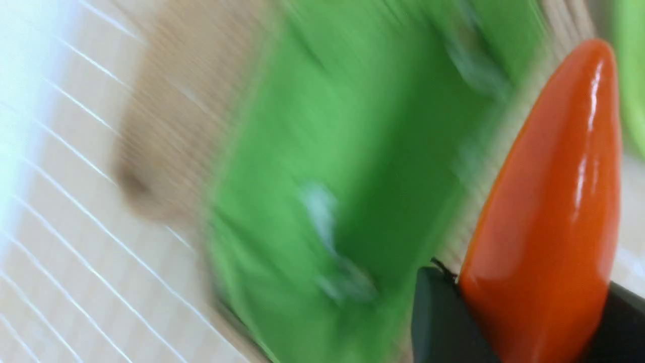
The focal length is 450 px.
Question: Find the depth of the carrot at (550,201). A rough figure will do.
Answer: The camera is 8 cm from the carrot at (550,201).

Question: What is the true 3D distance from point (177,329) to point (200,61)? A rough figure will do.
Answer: About 26 cm, straight-line.

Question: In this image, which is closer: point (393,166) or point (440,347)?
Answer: Going with point (440,347).

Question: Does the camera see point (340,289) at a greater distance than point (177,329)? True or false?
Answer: false

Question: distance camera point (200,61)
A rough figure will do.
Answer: About 38 cm from the camera.

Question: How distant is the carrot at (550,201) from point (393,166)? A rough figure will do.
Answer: Around 23 cm.

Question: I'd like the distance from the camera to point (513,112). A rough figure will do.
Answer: About 28 cm.

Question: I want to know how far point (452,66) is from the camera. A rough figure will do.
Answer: The depth is 29 cm.

